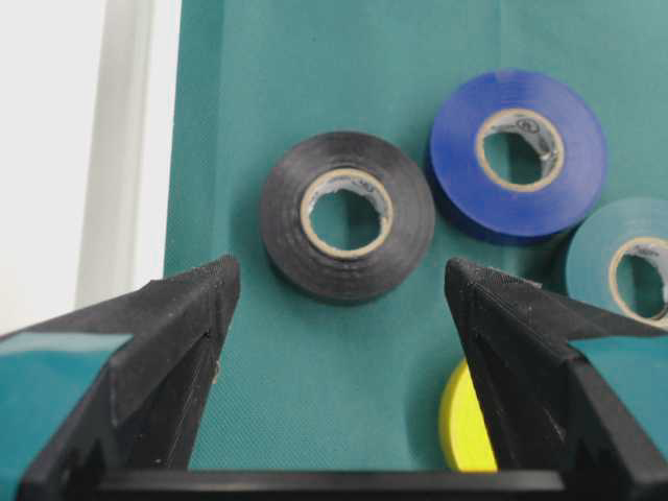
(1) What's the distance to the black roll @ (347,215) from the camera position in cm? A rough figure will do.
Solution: 28
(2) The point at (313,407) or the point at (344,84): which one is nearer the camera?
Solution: point at (313,407)
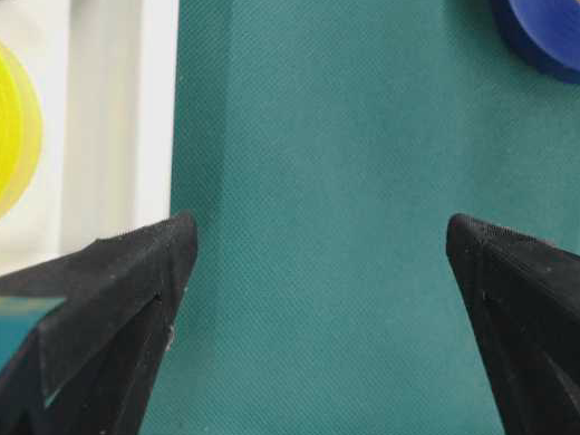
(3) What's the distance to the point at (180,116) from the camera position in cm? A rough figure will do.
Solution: 24
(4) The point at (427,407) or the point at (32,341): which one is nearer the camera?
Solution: point at (32,341)
